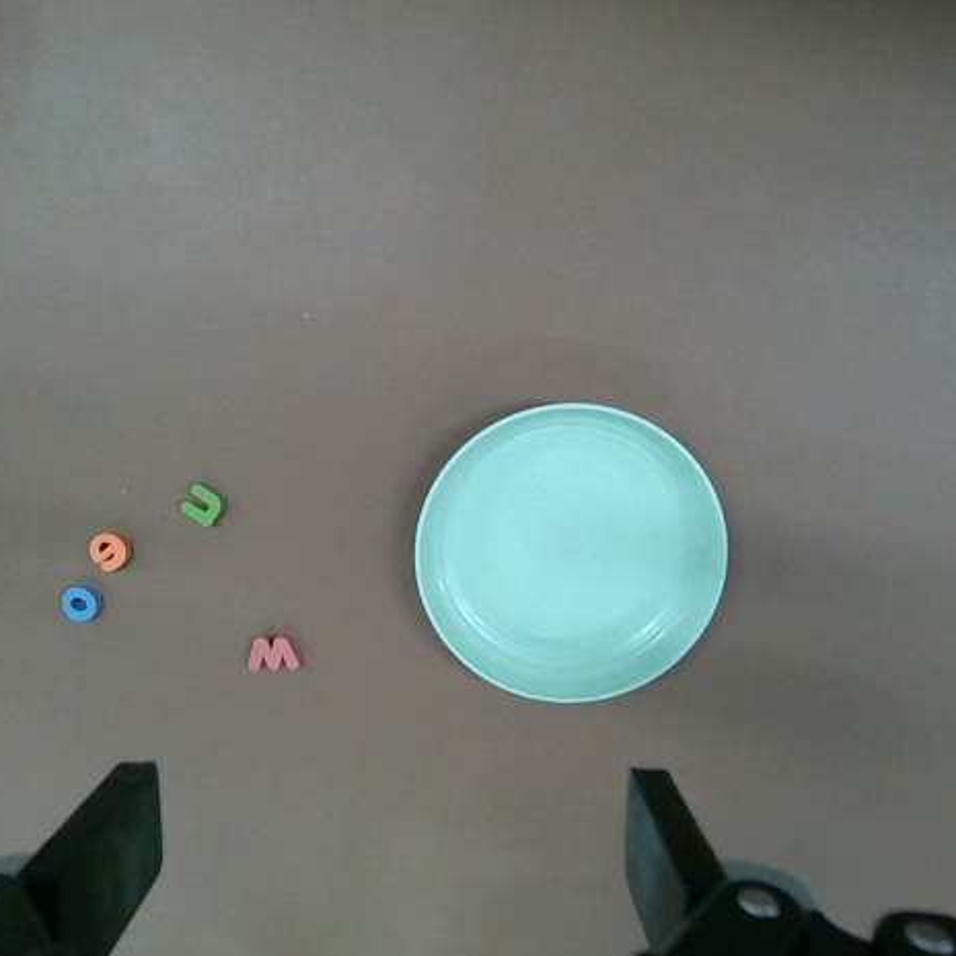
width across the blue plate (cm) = 19.7
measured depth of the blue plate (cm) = 52.3
